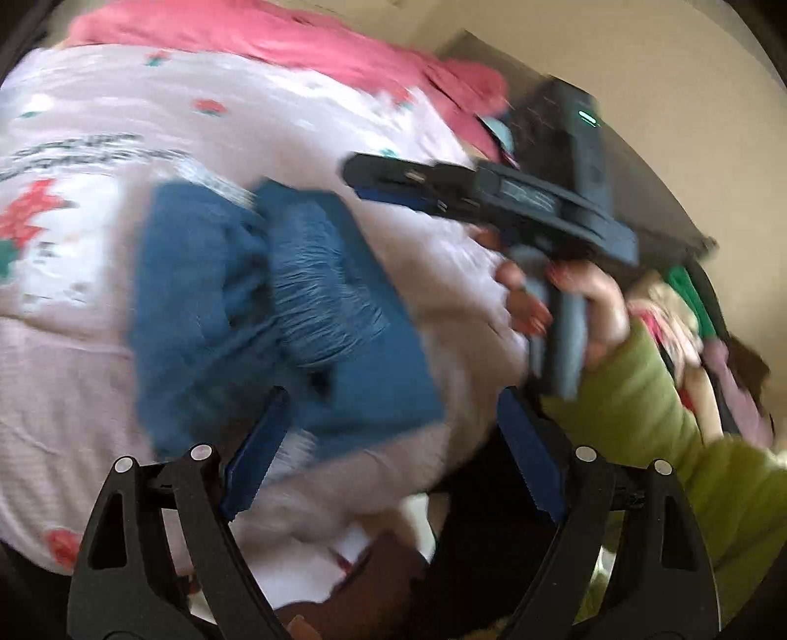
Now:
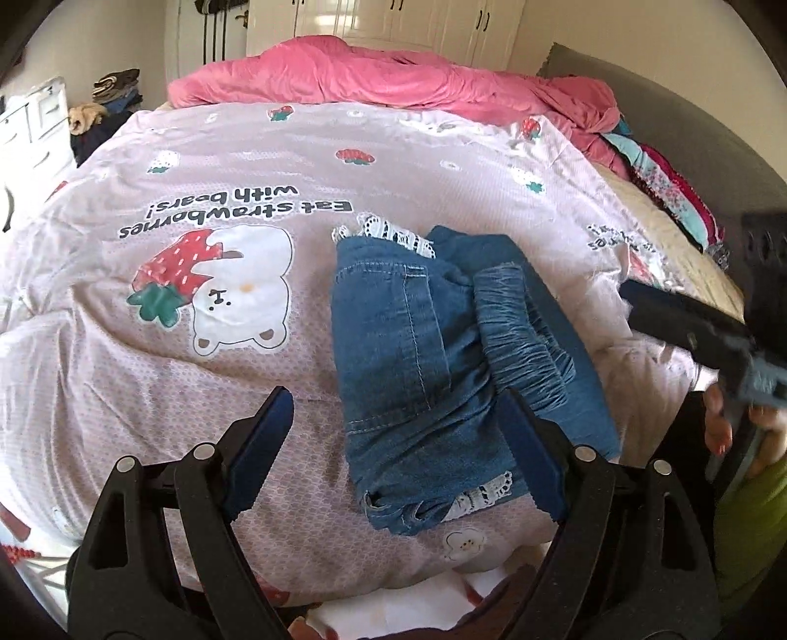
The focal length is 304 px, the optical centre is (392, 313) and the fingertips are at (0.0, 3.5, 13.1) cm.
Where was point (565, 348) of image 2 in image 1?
[376, 301]
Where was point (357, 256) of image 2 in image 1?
[169, 204]
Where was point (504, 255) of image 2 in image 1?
[323, 211]
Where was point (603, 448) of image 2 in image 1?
[426, 411]
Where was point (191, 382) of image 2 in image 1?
[18, 341]
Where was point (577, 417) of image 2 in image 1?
[391, 377]
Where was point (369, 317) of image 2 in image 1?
[169, 267]
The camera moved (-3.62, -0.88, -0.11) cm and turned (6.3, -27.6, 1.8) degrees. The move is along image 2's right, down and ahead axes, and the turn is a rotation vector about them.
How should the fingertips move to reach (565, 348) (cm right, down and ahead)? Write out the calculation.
In image 1: (376, 301)
Lens distortion: too large to triangulate
Estimated depth ~ 21.3 cm
Right of the camera ~ 13.8 cm
Down from the camera ~ 2.8 cm
From the fingertips = (right, down, depth) - fingertips = (13.8, 2.8, 21.3) - (0.0, 3.5, 13.1) = (13.8, -0.7, 8.2) cm
Would closing now pinch that exact spot? no
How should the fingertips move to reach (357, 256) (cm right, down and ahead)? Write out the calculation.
In image 1: (169, 204)
Lens distortion: too large to triangulate
Estimated depth ~ 18.9 cm
Right of the camera = (x - centre x) * depth / focal length = (357 - 392) * 18.9 / 304 = -2.2 cm
Down from the camera = (y - centre y) * depth / focal length = (256 - 313) * 18.9 / 304 = -3.5 cm
From the fingertips = (right, down, depth) - fingertips = (-2.2, -3.5, 18.9) - (0.0, 3.5, 13.1) = (-2.2, -7.0, 5.8) cm
Would closing now pinch that exact spot? no
